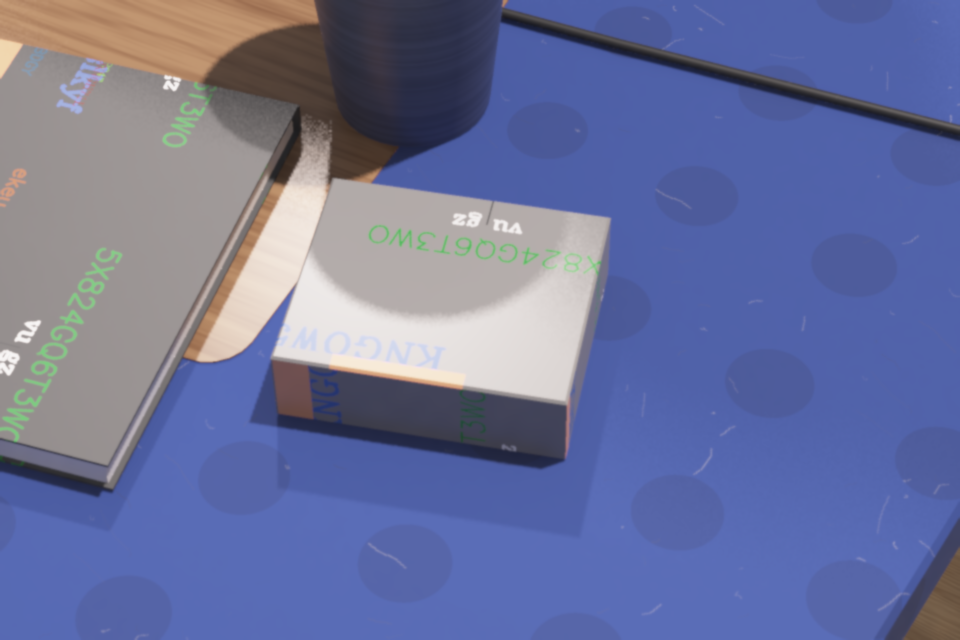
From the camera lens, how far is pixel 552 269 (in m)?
0.666

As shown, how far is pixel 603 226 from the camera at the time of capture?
26.65 inches

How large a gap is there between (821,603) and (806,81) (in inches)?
8.03

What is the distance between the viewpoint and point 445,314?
0.655 meters

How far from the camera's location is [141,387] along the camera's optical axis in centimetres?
65.6

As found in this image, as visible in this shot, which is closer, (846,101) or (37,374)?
(37,374)

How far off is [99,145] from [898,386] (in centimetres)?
25.6

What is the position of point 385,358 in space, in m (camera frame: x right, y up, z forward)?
(-0.026, -0.011, 0.645)

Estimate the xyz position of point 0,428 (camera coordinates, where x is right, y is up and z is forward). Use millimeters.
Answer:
(-135, -30, 647)

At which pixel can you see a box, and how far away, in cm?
[443,317], 65.5 cm

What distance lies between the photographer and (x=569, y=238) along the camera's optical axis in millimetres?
674

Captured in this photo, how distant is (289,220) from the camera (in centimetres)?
71.4

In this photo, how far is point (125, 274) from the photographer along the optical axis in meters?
0.684

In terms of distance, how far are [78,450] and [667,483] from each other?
16.5 cm

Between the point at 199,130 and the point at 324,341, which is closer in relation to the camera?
the point at 324,341

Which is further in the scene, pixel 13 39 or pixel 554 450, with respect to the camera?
pixel 13 39

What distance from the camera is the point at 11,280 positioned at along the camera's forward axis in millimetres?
683

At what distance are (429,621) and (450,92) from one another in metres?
0.181
